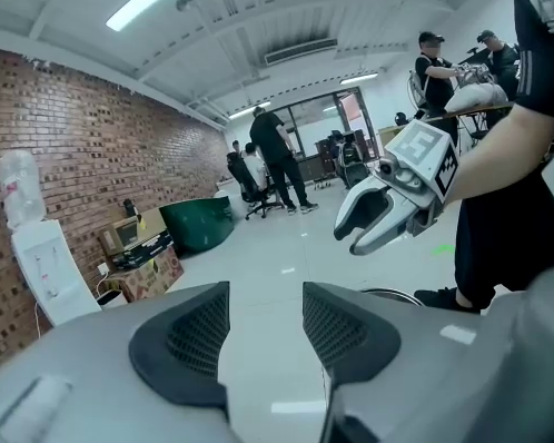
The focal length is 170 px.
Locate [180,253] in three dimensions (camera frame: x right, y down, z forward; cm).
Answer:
(-127.1, 44.6, 203.0)

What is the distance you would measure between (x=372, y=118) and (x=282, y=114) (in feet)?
9.501

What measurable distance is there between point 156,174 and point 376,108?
6.103 meters

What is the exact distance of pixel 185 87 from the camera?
223.3cm

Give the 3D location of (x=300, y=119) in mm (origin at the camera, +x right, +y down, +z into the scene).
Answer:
(797, -3181, 4711)

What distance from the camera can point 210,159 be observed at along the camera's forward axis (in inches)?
138.69

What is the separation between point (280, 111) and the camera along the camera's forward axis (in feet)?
15.156

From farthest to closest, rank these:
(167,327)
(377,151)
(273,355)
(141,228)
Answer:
(377,151) → (141,228) → (273,355) → (167,327)

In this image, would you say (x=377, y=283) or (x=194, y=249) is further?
(x=194, y=249)

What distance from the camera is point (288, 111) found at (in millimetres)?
4588

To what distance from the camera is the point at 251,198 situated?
268.5cm

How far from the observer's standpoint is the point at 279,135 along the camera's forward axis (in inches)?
78.58

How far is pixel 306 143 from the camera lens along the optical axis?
194.66 inches

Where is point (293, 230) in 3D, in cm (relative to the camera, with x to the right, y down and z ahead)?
(17.1, 10.1, 178.0)

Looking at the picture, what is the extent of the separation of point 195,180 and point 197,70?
6.398 feet

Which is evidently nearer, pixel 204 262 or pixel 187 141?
pixel 204 262

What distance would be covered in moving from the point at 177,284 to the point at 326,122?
5547mm

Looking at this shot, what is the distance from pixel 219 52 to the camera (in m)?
1.756

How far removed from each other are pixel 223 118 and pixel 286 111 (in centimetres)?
198.3

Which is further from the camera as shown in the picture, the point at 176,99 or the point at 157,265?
the point at 176,99

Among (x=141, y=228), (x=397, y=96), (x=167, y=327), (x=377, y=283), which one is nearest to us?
(x=167, y=327)

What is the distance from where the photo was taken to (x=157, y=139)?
75.81 inches

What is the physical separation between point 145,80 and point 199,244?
2.671 m
